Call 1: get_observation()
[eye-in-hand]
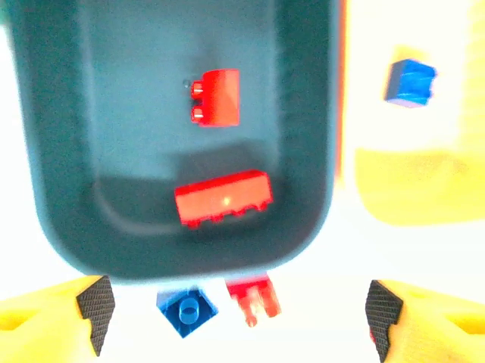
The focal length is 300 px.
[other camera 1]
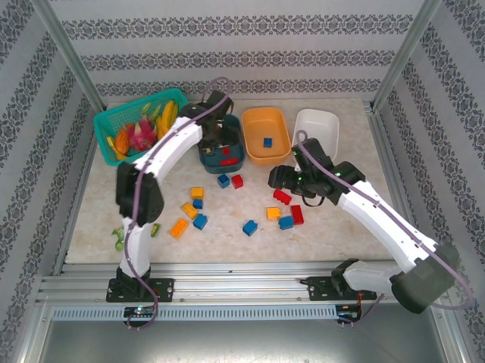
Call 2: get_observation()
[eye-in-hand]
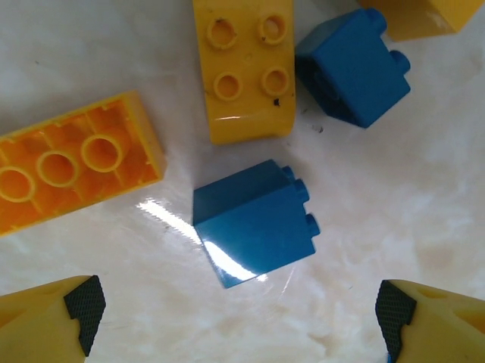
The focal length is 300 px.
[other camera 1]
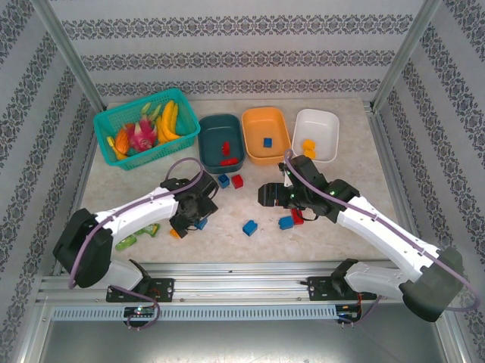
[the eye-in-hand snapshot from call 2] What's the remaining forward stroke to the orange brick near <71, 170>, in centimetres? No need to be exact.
3

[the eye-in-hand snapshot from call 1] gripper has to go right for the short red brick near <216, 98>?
no

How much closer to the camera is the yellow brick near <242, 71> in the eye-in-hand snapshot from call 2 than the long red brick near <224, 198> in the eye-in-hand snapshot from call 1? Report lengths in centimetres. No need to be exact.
10

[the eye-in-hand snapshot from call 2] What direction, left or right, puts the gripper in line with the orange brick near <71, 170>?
left

